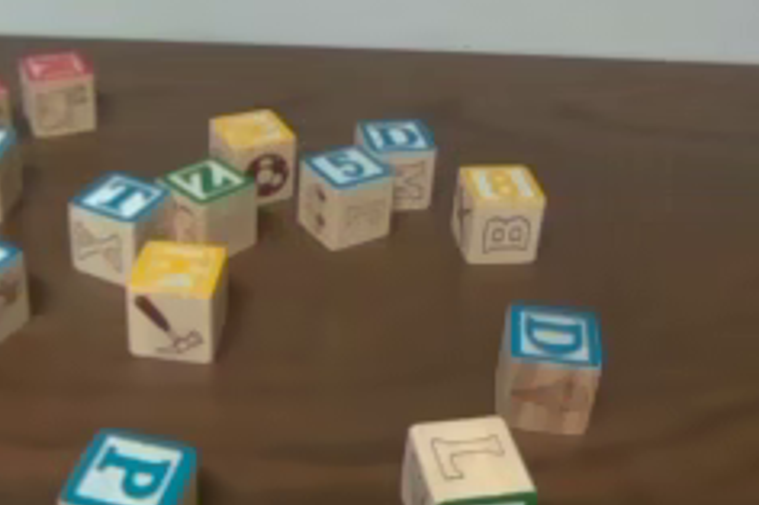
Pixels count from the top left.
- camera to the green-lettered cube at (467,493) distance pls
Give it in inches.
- Approximately 11.2 in.
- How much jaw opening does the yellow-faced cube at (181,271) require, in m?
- roughly 0.032 m
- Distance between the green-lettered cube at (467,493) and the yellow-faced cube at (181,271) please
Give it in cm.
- approx 13.2 cm
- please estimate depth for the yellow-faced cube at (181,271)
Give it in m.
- Somewhere near 0.363 m.
